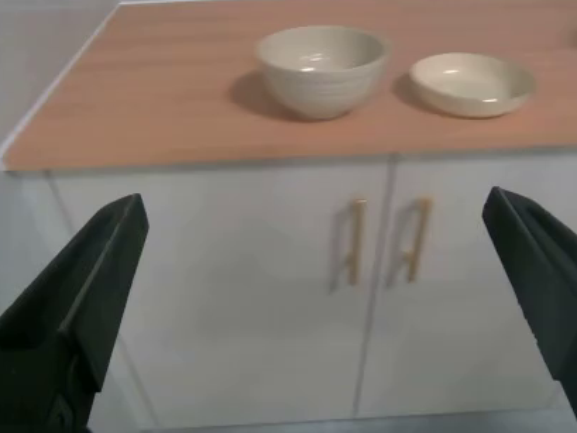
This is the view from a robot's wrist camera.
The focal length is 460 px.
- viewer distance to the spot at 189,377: 77.0cm
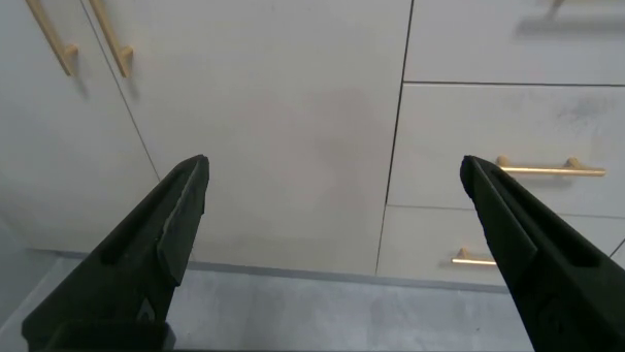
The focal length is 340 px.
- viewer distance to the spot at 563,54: 36.5cm
